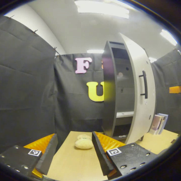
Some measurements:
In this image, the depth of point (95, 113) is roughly 107 cm.
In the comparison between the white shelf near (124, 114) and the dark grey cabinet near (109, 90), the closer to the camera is the white shelf.
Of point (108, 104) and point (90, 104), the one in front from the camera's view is point (108, 104).
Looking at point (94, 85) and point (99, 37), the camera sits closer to point (94, 85).
